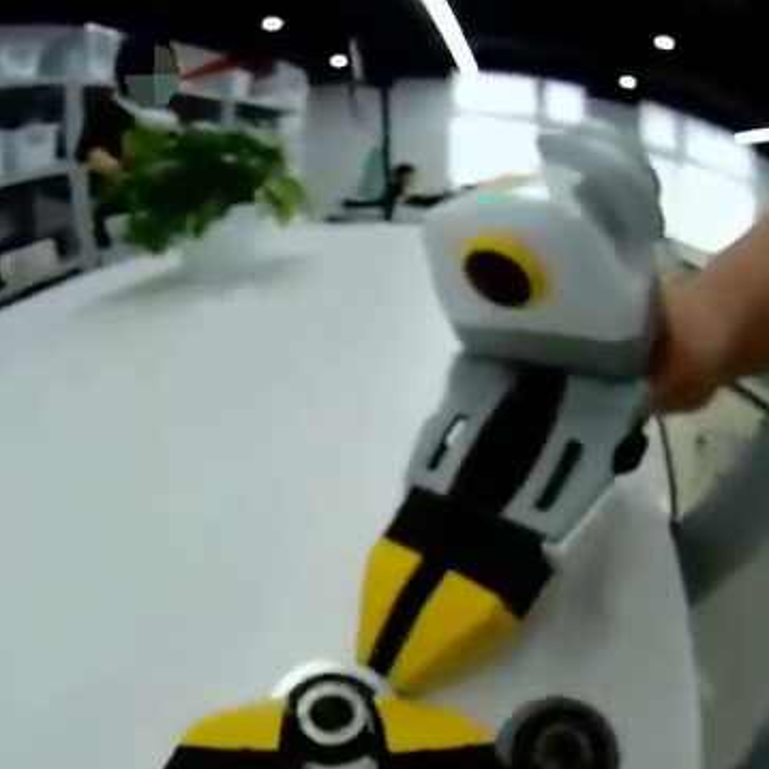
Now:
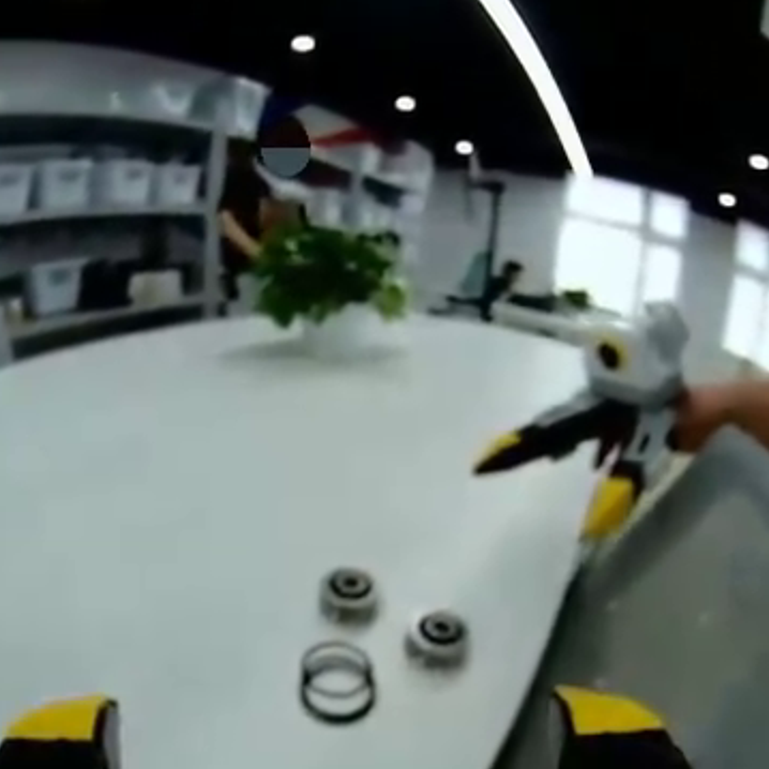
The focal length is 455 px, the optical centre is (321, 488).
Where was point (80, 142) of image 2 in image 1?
out of view
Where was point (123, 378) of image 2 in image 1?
out of view
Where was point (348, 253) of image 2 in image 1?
[223, 147]
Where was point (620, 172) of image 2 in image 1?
[510, 65]
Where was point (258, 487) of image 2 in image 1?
[128, 478]
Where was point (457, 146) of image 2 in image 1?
[332, 61]
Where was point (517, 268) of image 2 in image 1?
[410, 171]
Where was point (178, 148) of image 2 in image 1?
[32, 113]
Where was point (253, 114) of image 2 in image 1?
[108, 60]
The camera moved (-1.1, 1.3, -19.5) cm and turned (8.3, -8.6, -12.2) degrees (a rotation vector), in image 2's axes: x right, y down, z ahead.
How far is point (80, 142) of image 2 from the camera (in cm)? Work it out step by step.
Match in image 1: out of view, so can't triangulate
Depth by eye ≈ 169.3 cm
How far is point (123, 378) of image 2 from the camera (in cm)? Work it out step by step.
Match in image 1: out of view, so can't triangulate
Depth by eye ≈ 78.9 cm
